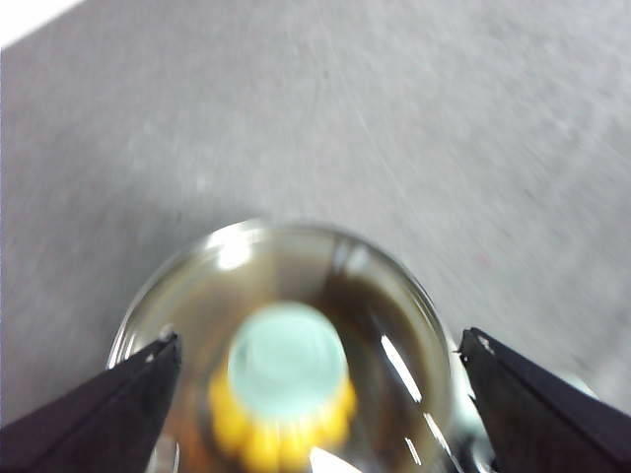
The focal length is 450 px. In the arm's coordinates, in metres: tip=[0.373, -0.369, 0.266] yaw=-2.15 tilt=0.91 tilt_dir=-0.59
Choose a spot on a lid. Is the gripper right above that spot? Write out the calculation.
Lid: pixel (380, 297)
Going straight down, the gripper lands at: (325, 397)
Error right in the picture ≈ 0.028 m
Error up in the picture ≈ 0.052 m
Picture right, in the arm's axes = (cos(yaw), sin(yaw)) = (cos(-2.15), sin(-2.15)) = (-0.547, -0.837)
Picture up, in the arm's axes = (-sin(yaw), cos(yaw)) = (0.837, -0.547)
Move = error right × picture right + error up × picture up = 0.028 × (-0.547, -0.837) + 0.052 × (0.837, -0.547) = (0.028, -0.052) m
Goal = tip + move = (0.373, -0.369) + (0.028, -0.052) = (0.401, -0.421) m
Distance to move = √(0.028² + (-0.052)²) = 0.059 m
Lined up (within 0.02 m)? 0.059 ≥ 0.02, so no
